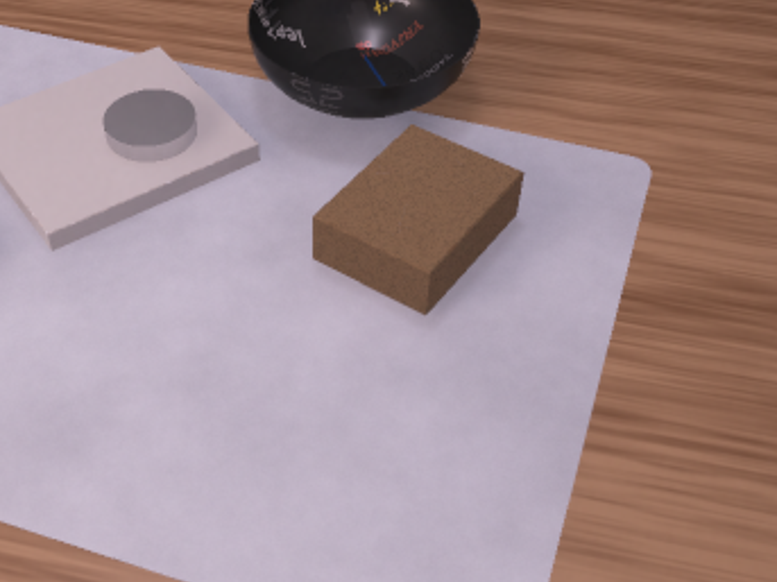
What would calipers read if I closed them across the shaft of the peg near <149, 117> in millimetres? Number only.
44
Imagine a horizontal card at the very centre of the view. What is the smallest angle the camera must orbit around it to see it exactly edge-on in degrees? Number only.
46
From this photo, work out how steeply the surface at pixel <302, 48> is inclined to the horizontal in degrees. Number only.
34
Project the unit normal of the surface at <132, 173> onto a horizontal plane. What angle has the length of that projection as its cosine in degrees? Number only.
89
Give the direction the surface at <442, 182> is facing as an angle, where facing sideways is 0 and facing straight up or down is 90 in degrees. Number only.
90
